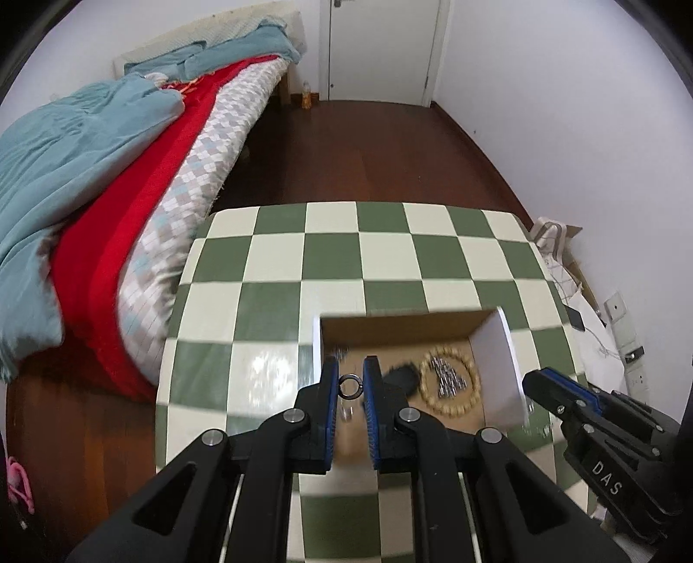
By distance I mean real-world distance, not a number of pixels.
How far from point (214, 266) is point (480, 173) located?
1447mm

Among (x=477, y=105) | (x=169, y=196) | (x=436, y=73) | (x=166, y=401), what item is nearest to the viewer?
(x=166, y=401)

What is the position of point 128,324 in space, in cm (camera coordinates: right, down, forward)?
(-28.4, 4.0, 25.4)

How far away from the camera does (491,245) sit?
0.355 m

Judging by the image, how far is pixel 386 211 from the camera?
0.373m

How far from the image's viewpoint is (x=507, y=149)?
1.003 m

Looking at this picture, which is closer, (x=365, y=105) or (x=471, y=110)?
(x=471, y=110)

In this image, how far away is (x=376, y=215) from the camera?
368 millimetres

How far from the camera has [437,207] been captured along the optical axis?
38.8 centimetres

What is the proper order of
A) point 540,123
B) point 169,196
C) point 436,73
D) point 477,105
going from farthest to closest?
point 436,73, point 477,105, point 540,123, point 169,196

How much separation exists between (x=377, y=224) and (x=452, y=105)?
175.7 cm

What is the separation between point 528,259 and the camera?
0.347 metres

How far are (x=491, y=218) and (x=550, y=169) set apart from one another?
0.777 metres

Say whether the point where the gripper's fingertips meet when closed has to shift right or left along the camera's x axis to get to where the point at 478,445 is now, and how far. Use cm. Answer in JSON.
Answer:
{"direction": "right", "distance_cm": 3.5}

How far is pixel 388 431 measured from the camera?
0.228ft

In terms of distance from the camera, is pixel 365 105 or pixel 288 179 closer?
pixel 288 179

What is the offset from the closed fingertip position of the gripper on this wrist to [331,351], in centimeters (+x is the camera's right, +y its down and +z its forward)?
(-1.6, 2.3, 12.9)

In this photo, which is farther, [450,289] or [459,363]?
[450,289]

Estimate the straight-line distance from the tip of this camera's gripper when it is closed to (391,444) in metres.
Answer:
0.067

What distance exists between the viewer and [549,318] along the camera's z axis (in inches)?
11.62

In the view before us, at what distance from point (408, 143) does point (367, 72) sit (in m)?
0.819

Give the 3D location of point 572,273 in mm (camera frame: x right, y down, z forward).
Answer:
(760, -70, 663)

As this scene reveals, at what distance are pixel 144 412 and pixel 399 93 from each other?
7.934 ft

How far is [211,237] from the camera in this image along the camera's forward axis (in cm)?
33.6

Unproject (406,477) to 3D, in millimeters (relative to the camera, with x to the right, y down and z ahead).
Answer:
(54, 171, 201)

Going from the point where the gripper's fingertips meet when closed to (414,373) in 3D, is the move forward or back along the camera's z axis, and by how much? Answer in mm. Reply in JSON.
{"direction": "forward", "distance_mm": 82}

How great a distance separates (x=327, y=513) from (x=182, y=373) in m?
0.206
